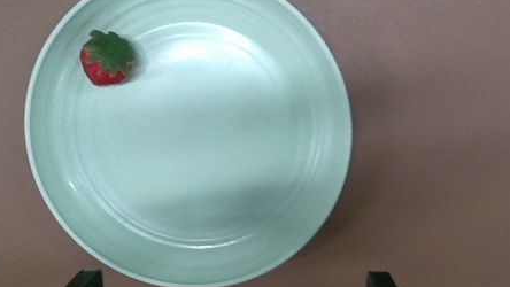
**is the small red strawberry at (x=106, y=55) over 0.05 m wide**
Nope.

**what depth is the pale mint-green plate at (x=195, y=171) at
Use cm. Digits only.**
29.0

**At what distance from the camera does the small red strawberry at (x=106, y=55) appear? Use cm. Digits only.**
26.0

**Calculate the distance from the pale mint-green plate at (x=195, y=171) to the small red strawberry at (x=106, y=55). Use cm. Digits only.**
9.1

